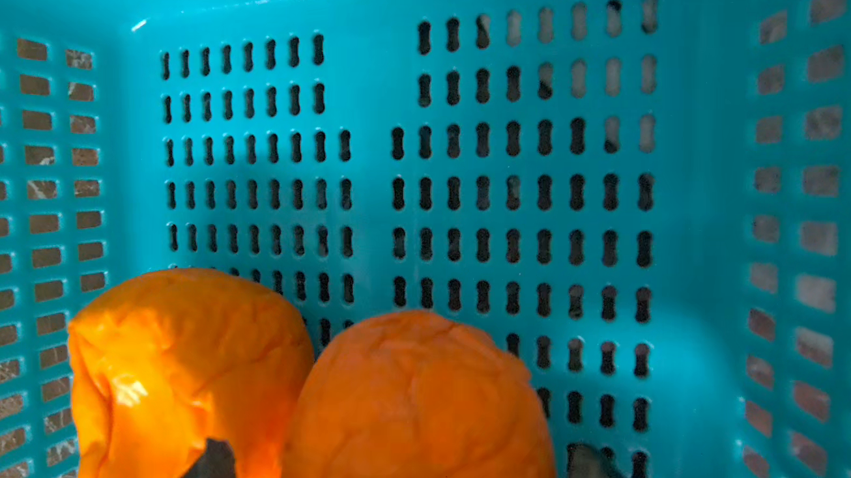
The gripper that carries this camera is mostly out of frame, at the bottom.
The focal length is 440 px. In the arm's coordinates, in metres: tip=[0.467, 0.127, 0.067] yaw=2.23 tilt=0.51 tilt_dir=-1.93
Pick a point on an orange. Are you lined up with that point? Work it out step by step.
Orange: pixel (418, 473)
Going straight down, the gripper lands at: (400, 461)
Gap right in the image ≈ 0.007 m
Gap up in the image ≈ 0.004 m
Image right, in the arm's axes = (cos(yaw), sin(yaw)) = (cos(2.23), sin(2.23)) = (-0.612, 0.790)
Image up, in the arm's axes = (-sin(yaw), cos(yaw)) = (-0.790, -0.612)
Move = gap right × image right + gap up × image up = 0.007 × (-0.612, 0.790) + 0.004 × (-0.790, -0.612) = (-0.007, 0.003) m
Goal = tip + move = (0.467, 0.127) + (-0.007, 0.003) = (0.460, 0.130) m
Distance to move = √((-0.007)² + 0.003²) = 0.008 m
Lined up (within 0.02 m)? 0.008 < 0.02, so yes
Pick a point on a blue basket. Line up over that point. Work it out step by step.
Blue basket: pixel (601, 84)
Going straight down, the gripper lands at: (400, 461)
Gap right in the image ≈ 0.044 m
Gap up in the image ≈ 0.082 m
Image right, in the arm's axes = (cos(yaw), sin(yaw)) = (cos(2.23), sin(2.23)) = (-0.612, 0.790)
Image up, in the arm's axes = (-sin(yaw), cos(yaw)) = (-0.790, -0.612)
Move = gap right × image right + gap up × image up = 0.044 × (-0.612, 0.790) + 0.082 × (-0.790, -0.612) = (-0.092, -0.015) m
Goal = tip + move = (0.467, 0.127) + (-0.092, -0.015) = (0.375, 0.112) m
Distance to move = √((-0.092)² + (-0.015)²) = 0.093 m
Lined up before moving (within 0.02 m)? 0.093 ≥ 0.02, so no
